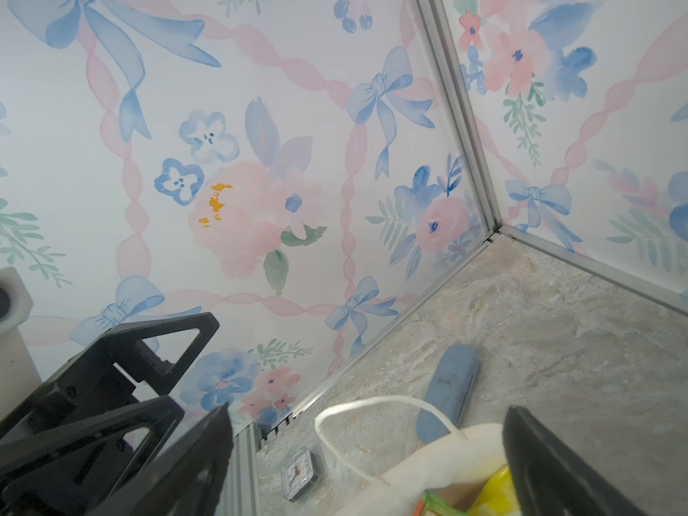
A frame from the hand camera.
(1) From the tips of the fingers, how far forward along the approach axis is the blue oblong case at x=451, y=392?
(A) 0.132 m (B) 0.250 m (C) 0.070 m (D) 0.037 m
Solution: B
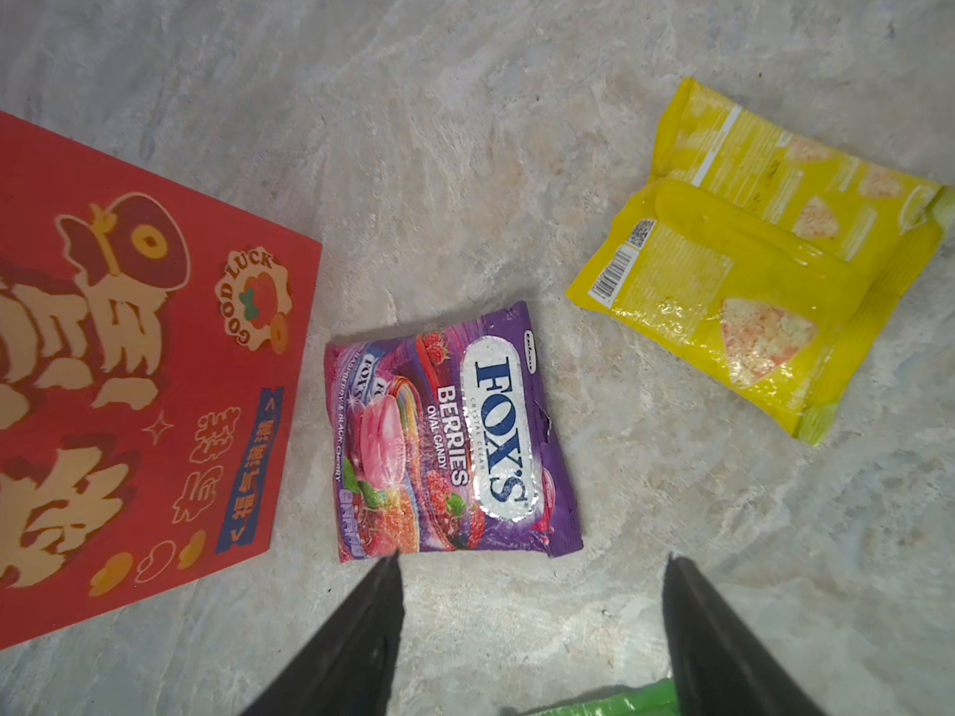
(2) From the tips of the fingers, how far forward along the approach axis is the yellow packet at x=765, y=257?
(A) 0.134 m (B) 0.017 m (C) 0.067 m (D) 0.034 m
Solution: A
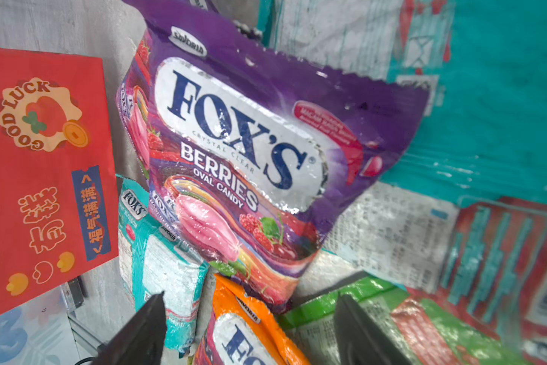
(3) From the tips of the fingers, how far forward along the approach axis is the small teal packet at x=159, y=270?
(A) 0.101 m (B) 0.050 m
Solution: A
